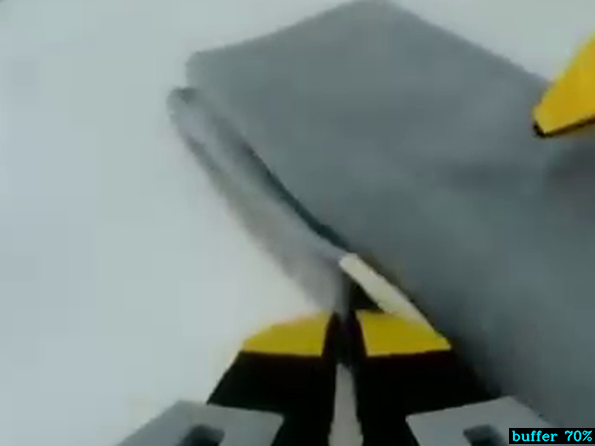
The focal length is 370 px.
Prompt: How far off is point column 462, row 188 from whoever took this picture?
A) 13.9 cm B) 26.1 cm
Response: A) 13.9 cm

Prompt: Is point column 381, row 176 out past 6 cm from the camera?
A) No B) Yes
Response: B) Yes

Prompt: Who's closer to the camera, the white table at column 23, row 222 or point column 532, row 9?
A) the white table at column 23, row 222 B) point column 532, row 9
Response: A) the white table at column 23, row 222

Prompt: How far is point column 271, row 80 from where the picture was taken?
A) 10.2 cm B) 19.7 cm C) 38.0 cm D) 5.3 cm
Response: B) 19.7 cm

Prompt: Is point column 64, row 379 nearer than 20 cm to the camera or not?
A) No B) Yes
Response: B) Yes

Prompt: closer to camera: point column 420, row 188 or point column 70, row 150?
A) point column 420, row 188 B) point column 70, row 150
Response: A) point column 420, row 188

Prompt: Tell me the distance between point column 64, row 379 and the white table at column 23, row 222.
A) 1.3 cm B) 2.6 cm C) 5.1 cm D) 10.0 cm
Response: D) 10.0 cm

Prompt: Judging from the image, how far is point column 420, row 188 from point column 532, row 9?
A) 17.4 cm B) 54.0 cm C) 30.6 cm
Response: C) 30.6 cm

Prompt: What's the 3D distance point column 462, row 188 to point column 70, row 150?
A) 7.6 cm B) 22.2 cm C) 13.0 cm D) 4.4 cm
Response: B) 22.2 cm

